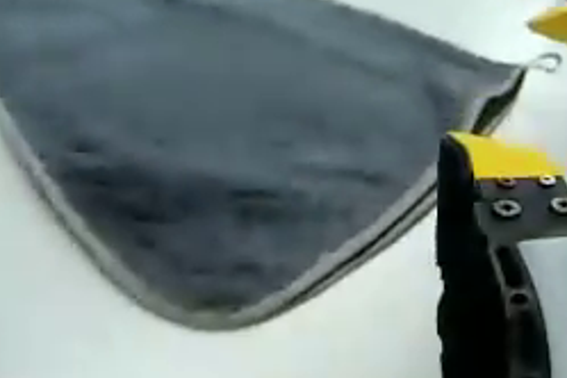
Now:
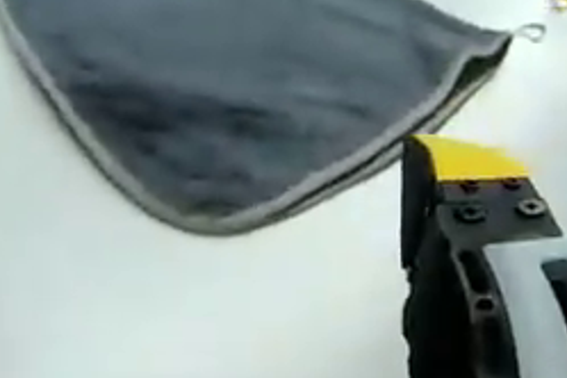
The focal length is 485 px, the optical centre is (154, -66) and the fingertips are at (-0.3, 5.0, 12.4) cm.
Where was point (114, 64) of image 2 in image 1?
[109, 143]
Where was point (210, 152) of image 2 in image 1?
[215, 243]
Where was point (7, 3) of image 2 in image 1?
out of view
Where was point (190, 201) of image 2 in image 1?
[195, 298]
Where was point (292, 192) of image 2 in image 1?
[305, 277]
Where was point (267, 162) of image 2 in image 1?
[277, 250]
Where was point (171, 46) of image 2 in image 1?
[169, 115]
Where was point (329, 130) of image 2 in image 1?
[342, 205]
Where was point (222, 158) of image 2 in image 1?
[228, 249]
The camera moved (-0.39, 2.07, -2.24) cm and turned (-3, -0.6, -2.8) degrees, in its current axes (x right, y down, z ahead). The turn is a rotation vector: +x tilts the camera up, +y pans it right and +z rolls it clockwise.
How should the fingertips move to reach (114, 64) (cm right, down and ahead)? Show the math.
Match in image 1: (109, 143)
Lens distortion: too large to triangulate
Depth ≈ 24.6 cm
Right of the camera ≈ -2.1 cm
Down from the camera ≈ 6.8 cm
From the fingertips = (right, down, depth) - fingertips = (-2.1, 6.8, 24.6) - (-0.3, 5.0, 12.4) = (-1.8, 1.8, 12.2) cm
Between the fingers? no
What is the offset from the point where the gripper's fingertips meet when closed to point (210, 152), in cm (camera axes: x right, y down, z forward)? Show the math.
Match in image 1: (215, 243)
Lens distortion: too large to triangulate
Depth ≈ 18.8 cm
Right of the camera ≈ 2.4 cm
Down from the camera ≈ 9.2 cm
From the fingertips = (right, down, depth) - fingertips = (2.4, 9.2, 18.8) - (-0.3, 5.0, 12.4) = (2.7, 4.2, 6.4) cm
Between the fingers? no
